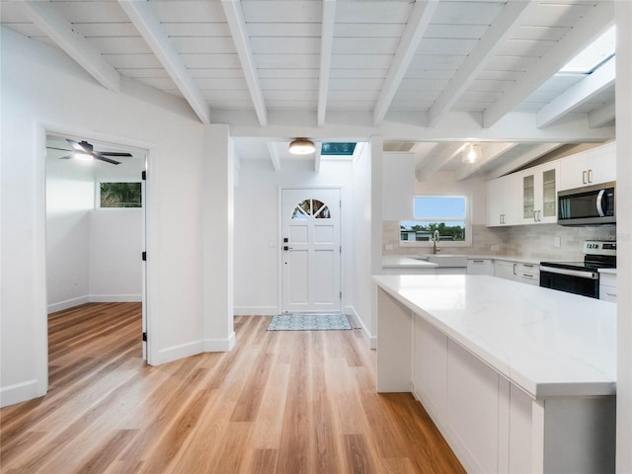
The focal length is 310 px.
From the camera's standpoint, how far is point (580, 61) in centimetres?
253

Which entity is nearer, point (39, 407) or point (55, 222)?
point (39, 407)

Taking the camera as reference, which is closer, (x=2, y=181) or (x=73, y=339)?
(x=2, y=181)

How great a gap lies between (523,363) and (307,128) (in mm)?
2921

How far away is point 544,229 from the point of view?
448cm

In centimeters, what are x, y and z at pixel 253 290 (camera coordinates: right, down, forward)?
(-94, 81, 470)

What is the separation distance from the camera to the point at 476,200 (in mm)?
5344

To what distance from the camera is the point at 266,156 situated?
14.9 ft

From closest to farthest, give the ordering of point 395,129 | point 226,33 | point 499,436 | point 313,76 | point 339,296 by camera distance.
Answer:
point 499,436
point 226,33
point 313,76
point 395,129
point 339,296

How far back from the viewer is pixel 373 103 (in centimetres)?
302

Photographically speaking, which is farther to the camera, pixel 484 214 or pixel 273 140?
pixel 484 214

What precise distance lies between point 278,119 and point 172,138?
1036mm

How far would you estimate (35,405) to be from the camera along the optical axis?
6.88 feet

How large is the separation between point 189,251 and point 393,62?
2.40 m

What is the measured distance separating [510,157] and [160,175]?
188 inches

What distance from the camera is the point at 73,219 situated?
511cm

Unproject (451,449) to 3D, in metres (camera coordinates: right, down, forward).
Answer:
(0.71, 1.11, 1.63)

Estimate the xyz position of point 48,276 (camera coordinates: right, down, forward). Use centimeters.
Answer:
(-396, 59, 464)

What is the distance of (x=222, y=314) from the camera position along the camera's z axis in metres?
3.12

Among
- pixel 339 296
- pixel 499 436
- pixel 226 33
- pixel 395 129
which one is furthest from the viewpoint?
pixel 339 296

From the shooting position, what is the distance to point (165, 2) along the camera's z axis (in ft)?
5.85

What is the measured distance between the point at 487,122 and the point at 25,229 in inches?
158

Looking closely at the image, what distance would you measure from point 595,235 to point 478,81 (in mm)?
2604
